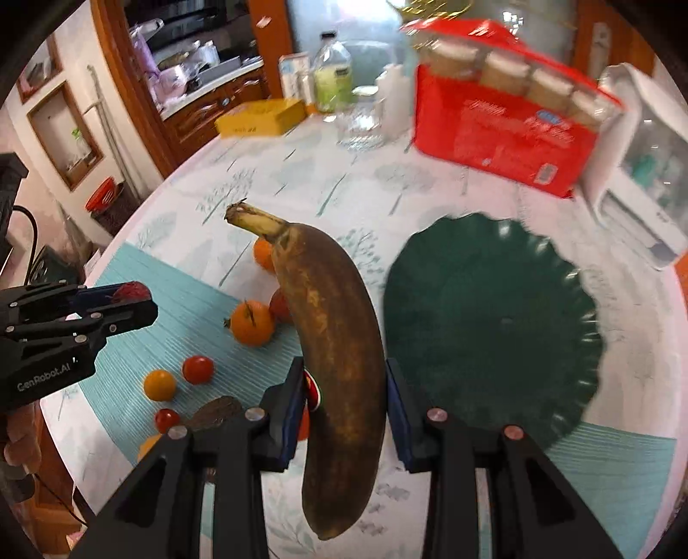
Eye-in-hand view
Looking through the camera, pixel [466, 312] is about 22.0 cm away.
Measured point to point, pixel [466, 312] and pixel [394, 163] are 25.1 cm apart.
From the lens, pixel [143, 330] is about 24.3 cm away.
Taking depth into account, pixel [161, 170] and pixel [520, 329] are 142.1 cm apart.
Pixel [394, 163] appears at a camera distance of 35.0 cm.
